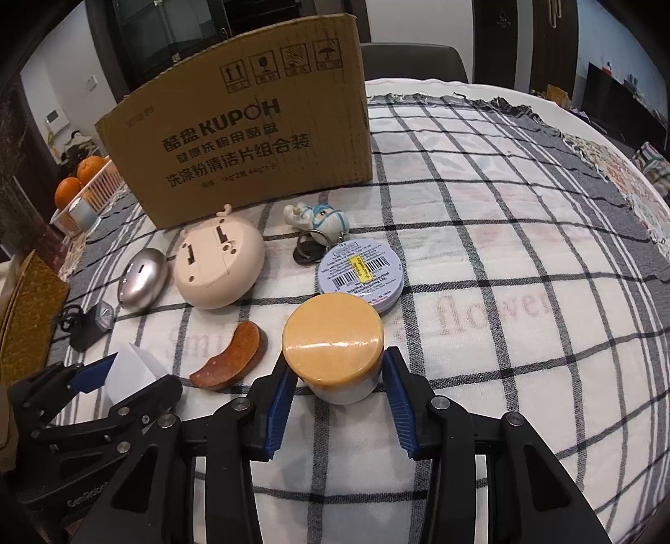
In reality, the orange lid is 3.9 cm wide.
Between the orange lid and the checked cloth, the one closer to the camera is the orange lid.
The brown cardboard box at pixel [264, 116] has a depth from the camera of 15.0 cm.
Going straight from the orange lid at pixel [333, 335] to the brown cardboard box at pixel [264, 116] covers 16.1 cm.
